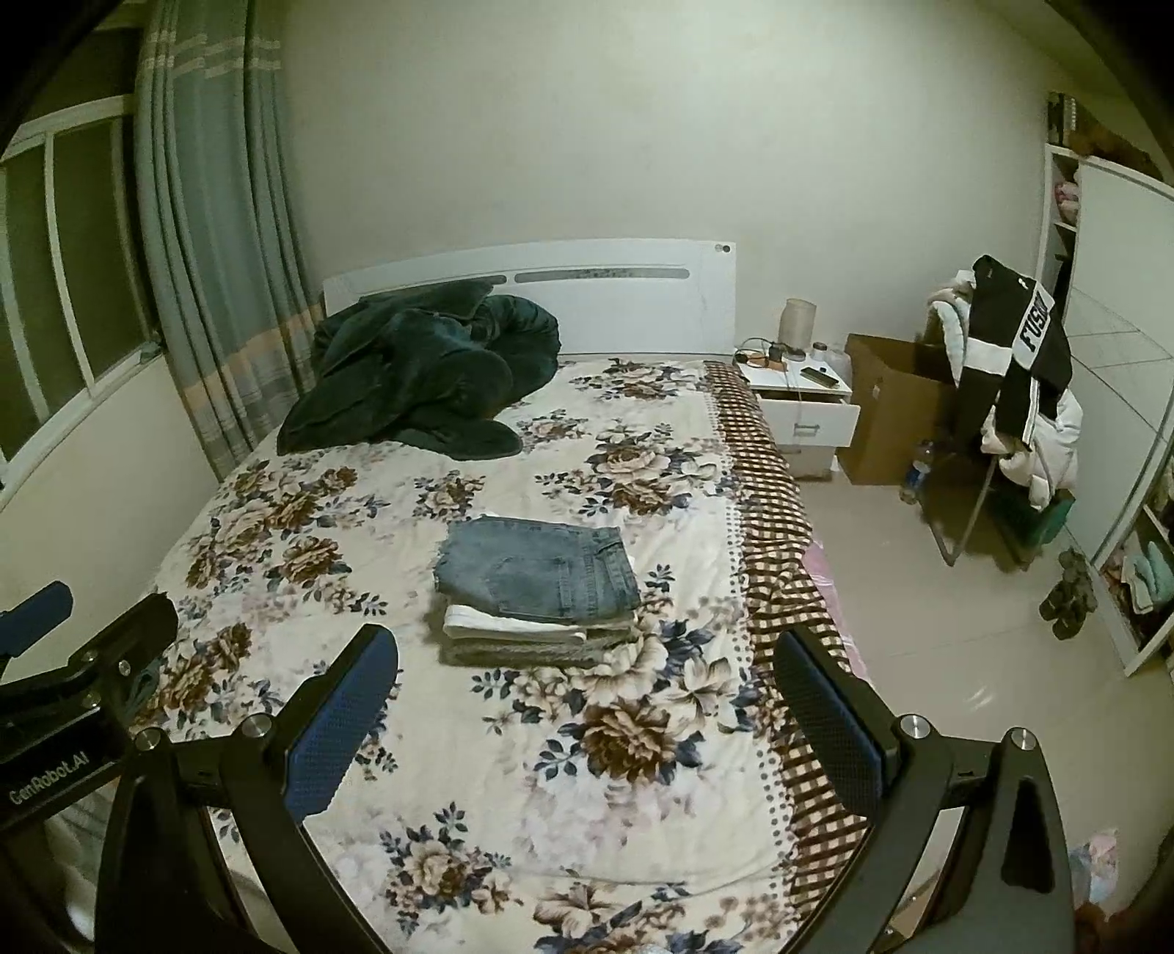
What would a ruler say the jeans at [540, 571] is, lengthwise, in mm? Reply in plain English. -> Best guess, 320mm.
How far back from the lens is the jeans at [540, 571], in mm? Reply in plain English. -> 742mm or so.
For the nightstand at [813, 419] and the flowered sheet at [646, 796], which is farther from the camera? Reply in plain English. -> the nightstand
